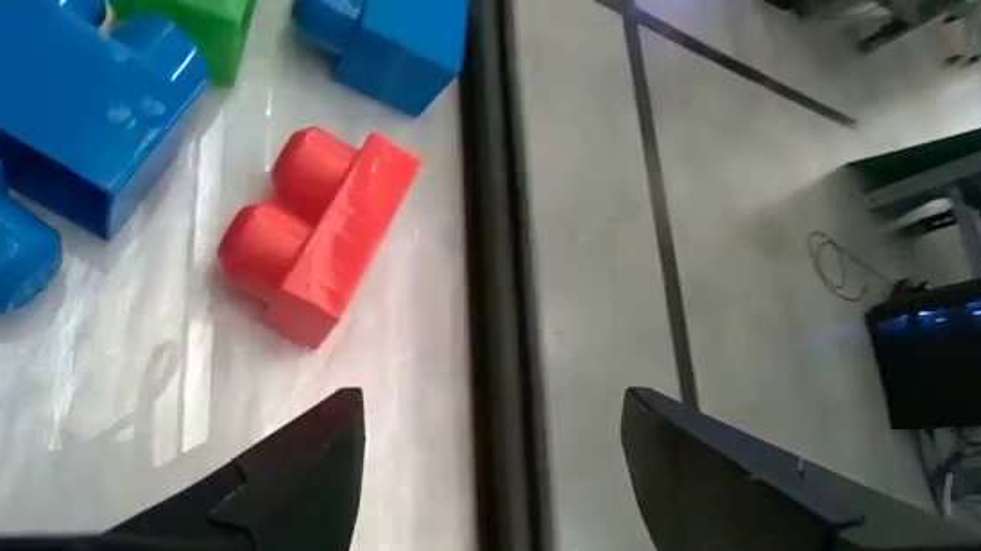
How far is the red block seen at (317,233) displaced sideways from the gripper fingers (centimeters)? 4.6 centimeters to the left
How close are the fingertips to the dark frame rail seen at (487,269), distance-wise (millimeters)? 119 millimeters
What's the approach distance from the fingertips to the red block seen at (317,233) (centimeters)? 7.6 centimeters
